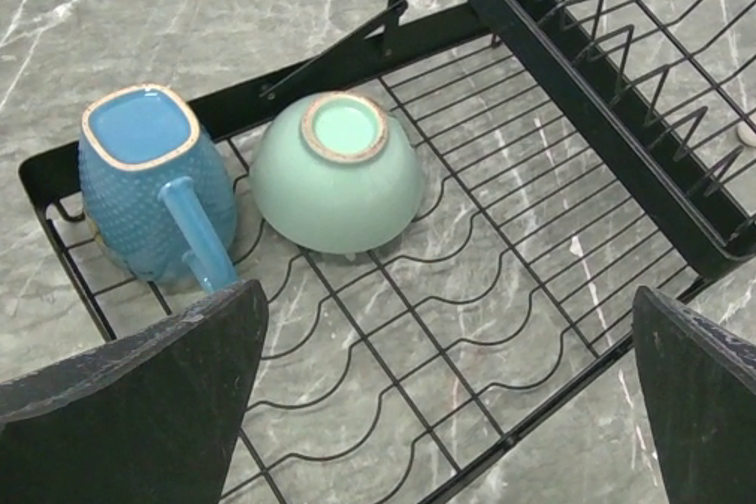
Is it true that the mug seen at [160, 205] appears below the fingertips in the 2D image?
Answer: no
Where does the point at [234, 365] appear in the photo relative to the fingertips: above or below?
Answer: below
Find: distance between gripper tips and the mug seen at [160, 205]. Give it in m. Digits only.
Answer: 0.239
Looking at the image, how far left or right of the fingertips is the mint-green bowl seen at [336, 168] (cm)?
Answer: left 8.0
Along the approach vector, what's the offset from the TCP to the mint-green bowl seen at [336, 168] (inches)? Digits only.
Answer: 7.7
